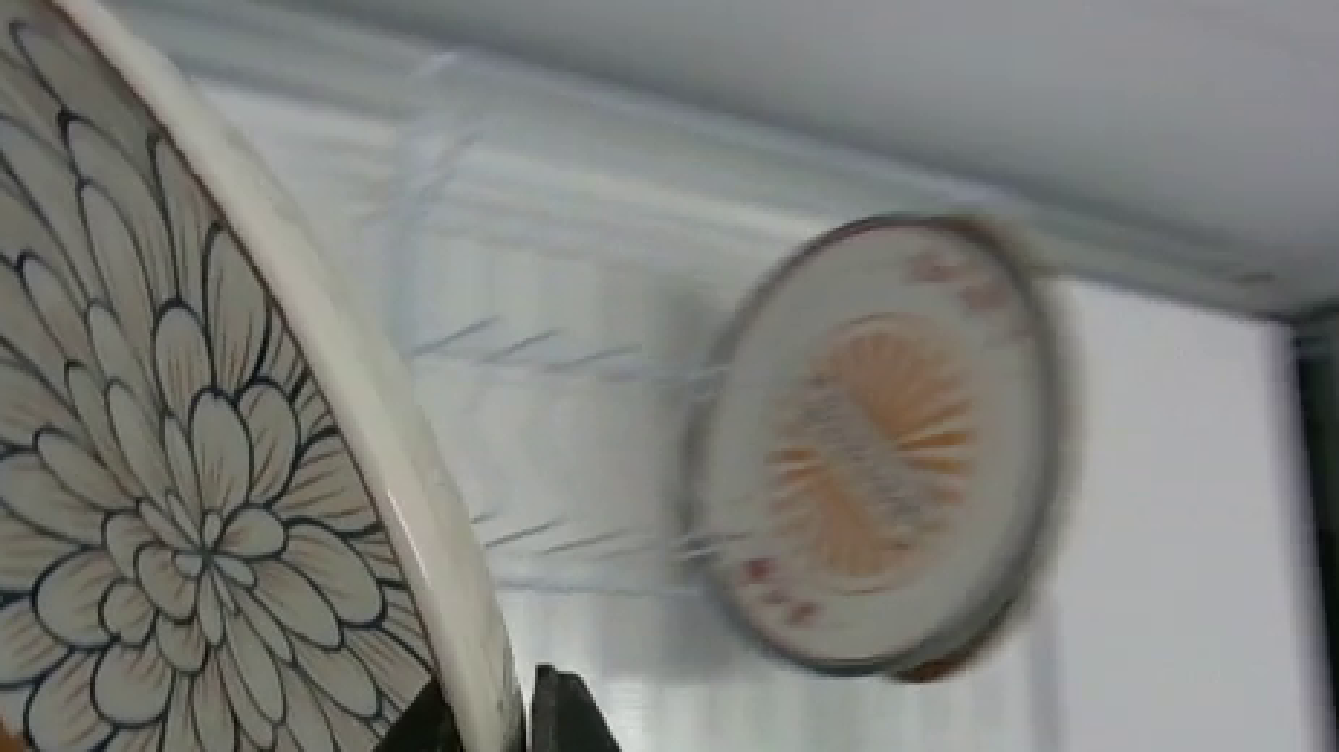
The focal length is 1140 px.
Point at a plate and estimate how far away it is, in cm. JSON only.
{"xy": [874, 472], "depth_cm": 49.5}
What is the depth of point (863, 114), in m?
0.631
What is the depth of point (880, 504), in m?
0.492
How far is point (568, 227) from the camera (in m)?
0.556
